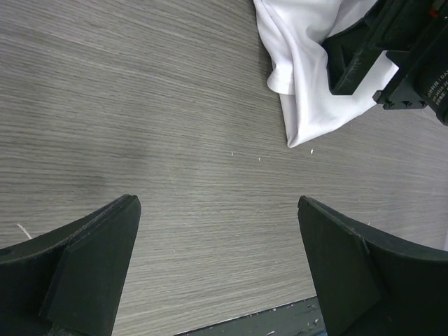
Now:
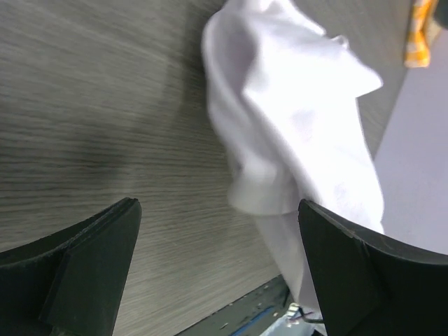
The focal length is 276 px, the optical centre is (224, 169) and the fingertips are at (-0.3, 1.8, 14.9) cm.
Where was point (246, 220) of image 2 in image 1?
[274, 218]
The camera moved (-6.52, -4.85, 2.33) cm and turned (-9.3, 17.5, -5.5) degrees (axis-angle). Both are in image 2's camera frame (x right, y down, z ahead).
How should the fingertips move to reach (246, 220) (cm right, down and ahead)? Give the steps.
In image 1: (274, 218)
Lens distortion: small
Without the rotation = (274, 218) rotated by (9.3, -17.5, 5.5) degrees = (186, 173)
Parallax in x = 186 - 246 = -60 px
Pixels from centre = 186 - 224 = -38 px
Depth = (focal length * move right - pixels from centre * move ahead) / parallax = (276 * (-6.52) - (-38) * 2.33) / (-60) = (-1799.52 - (-88.54)) / (-60) = -1710.98 / (-60) = 28.5 cm
Right of the camera = (x - centre x) * depth / focal length = (246 - 224) * 28.5 / 276 = 2.3 cm
Down from the camera = (y - centre y) * depth / focal length = (220 - 169) * 28.5 / 276 = 5.3 cm
From the fingertips = (right, down, depth) - fingertips = (2.3, 5.3, 28.5) - (-0.3, 1.8, 14.9) = (2.6, 3.5, 13.6) cm
Between the fingers? no
